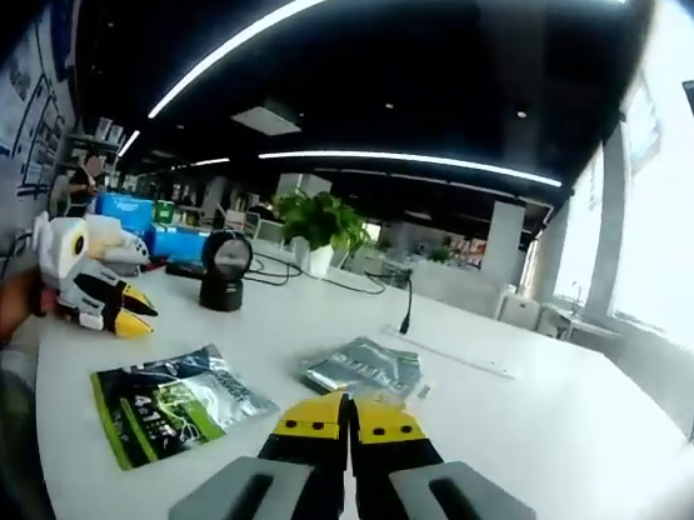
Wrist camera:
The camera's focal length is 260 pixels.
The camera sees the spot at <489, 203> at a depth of 4.618 meters.
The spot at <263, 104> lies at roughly 3.201 meters from the camera.
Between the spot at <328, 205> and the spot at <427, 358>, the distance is 0.658 meters.
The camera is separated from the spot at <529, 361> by 0.469 meters.
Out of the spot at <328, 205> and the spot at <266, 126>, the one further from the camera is the spot at <266, 126>.
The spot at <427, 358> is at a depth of 0.425 meters.
